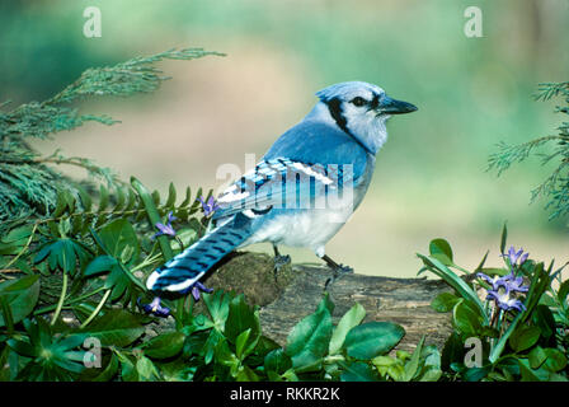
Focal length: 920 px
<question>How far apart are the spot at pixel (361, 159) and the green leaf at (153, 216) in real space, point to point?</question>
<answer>roughly 20.8 cm</answer>
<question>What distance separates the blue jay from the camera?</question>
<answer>roughly 76.1 cm</answer>
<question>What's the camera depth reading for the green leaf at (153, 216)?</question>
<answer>roughly 69.8 cm</answer>
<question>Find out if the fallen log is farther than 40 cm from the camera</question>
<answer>yes</answer>
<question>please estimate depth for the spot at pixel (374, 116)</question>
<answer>roughly 80.8 cm</answer>
